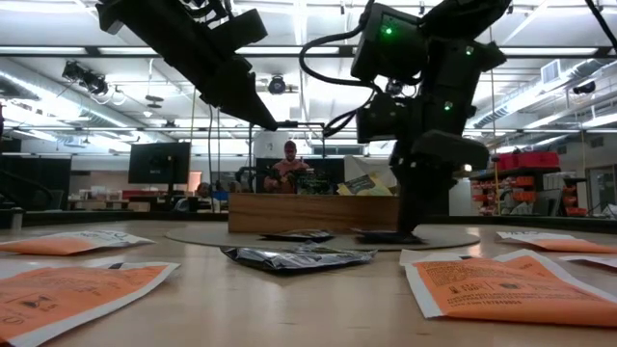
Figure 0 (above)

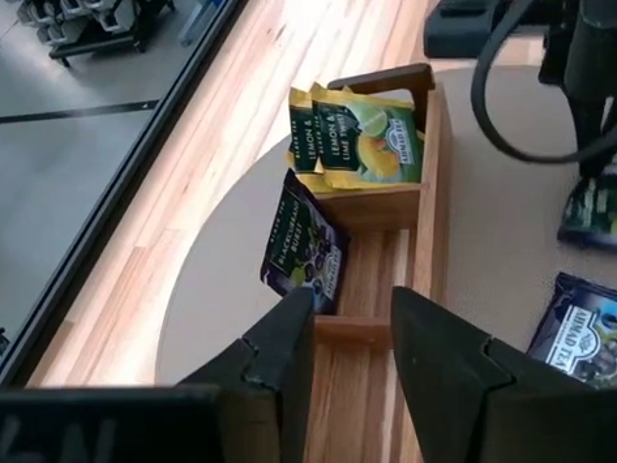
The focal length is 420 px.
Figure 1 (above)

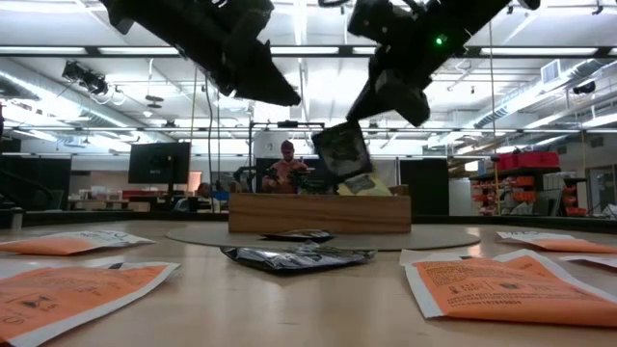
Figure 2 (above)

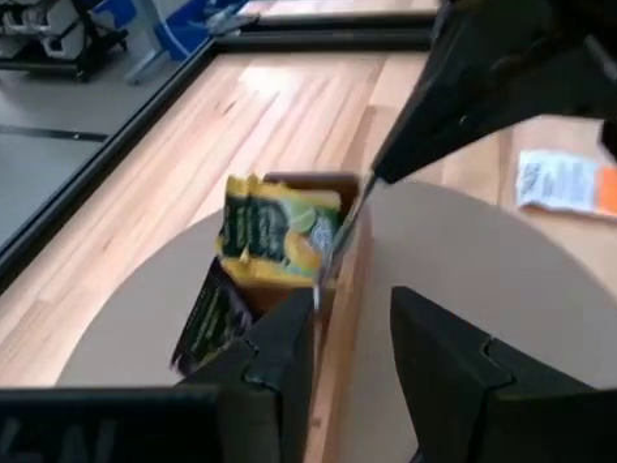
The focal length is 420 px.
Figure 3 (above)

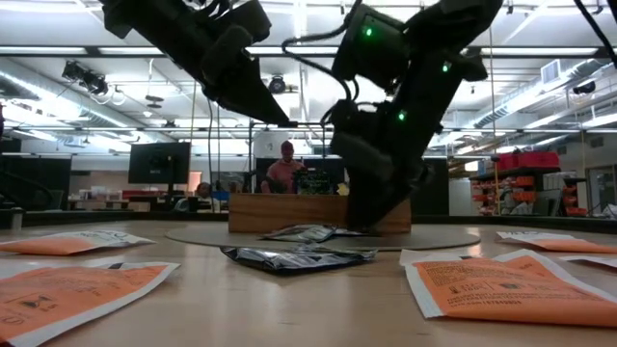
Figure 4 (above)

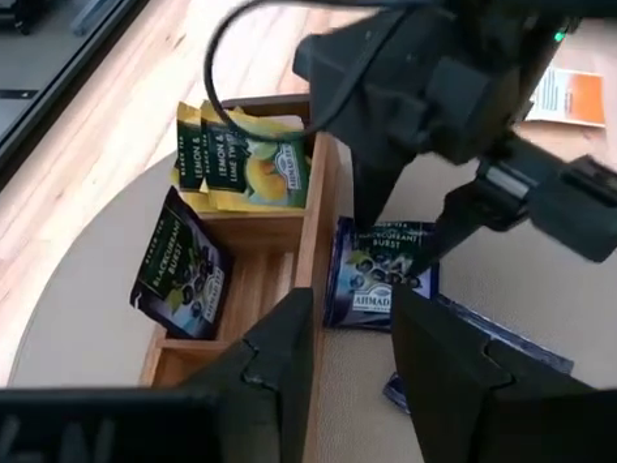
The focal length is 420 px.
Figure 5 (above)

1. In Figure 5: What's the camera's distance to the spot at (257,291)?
About 26.2 cm.
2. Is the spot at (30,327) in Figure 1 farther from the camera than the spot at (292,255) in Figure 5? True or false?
True.
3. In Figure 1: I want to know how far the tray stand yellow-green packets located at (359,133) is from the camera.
About 25.1 cm.
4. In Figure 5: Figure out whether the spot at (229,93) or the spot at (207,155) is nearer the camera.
The spot at (207,155).
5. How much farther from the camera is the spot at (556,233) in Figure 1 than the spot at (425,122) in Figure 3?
8.5 cm.
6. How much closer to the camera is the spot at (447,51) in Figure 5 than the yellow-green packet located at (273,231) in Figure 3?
11.8 cm.
